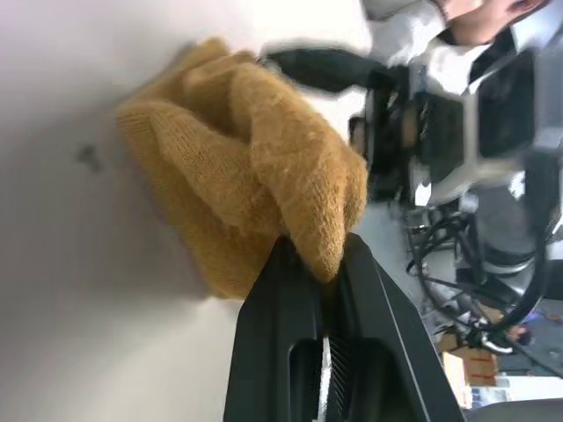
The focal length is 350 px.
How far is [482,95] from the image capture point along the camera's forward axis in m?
0.155

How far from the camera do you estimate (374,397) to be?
6.1 centimetres

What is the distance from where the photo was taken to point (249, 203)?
0.080m

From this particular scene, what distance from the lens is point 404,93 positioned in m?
0.164

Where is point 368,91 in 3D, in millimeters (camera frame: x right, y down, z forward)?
(44, -60, 173)

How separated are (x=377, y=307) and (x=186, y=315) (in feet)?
0.268

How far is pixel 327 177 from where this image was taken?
0.068m

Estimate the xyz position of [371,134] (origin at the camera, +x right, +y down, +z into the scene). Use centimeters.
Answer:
(4.6, -3.9, 17.5)

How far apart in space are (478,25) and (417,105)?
1.068 metres

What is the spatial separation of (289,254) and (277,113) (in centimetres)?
3.2

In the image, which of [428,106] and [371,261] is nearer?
[371,261]

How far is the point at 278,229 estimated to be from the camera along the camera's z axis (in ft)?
0.259

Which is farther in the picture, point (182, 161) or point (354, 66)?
point (354, 66)

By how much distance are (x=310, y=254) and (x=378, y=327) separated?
0.018 meters

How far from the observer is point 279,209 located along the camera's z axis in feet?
0.255

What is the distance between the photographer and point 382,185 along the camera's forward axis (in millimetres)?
179

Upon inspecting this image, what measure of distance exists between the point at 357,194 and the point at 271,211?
0.019 meters

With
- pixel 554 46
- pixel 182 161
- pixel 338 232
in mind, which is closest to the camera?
pixel 338 232

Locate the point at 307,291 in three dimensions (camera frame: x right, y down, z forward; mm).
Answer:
(5, 15, 65)

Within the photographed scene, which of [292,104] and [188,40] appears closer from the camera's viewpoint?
[292,104]

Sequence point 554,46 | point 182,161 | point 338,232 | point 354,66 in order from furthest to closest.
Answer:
point 354,66 → point 554,46 → point 182,161 → point 338,232

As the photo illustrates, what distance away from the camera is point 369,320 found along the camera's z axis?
0.062 metres

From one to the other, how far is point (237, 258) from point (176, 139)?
0.038 metres
